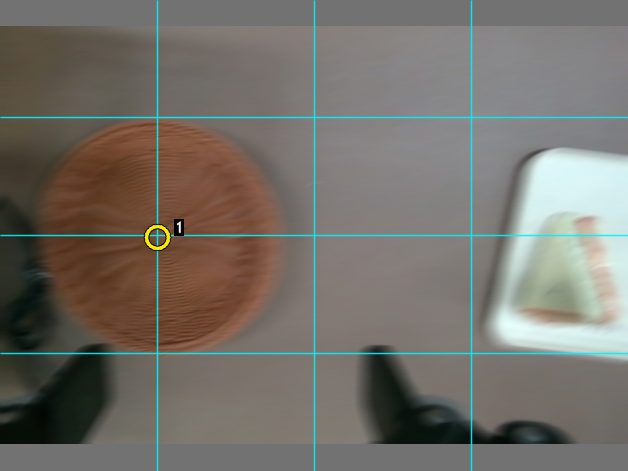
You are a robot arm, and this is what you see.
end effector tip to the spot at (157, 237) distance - 42.2cm.
